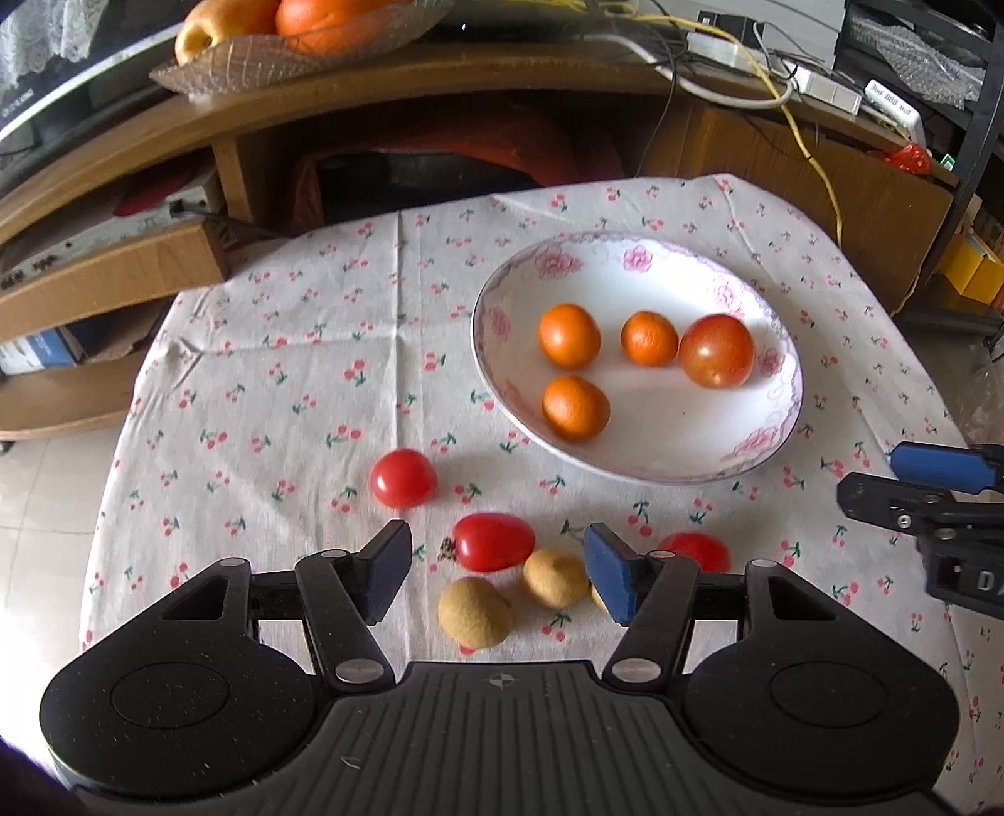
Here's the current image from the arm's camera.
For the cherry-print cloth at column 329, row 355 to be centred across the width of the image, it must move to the right.
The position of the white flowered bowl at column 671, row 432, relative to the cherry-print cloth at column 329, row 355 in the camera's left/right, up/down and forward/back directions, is 189 millimeters to the right, 45 millimeters down and 33 millimeters back.
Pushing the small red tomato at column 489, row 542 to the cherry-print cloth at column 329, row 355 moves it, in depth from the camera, farther
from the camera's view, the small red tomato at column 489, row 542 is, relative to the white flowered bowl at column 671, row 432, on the left.
